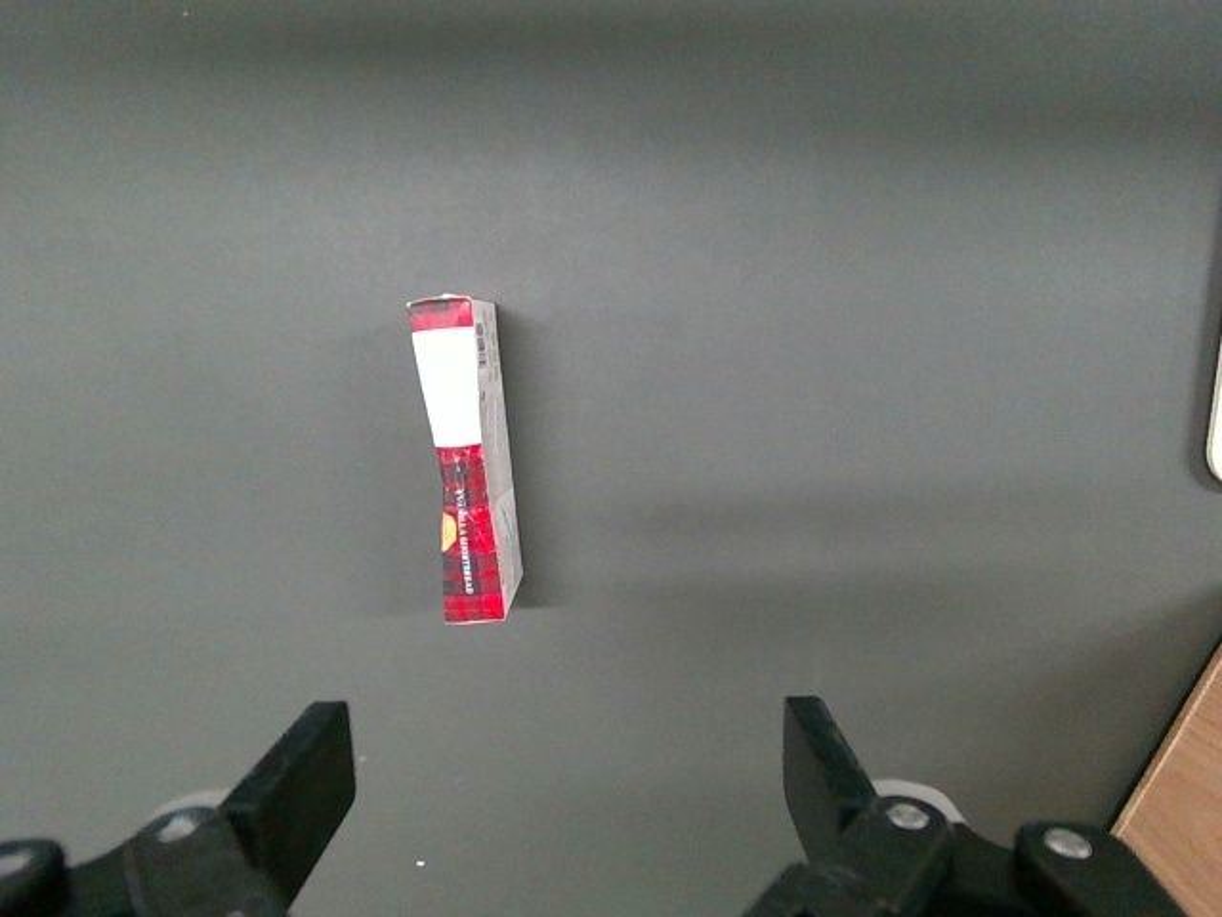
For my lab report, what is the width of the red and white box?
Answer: 4.4 cm
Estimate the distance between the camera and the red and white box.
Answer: 42.8 cm
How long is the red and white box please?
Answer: 21.3 cm
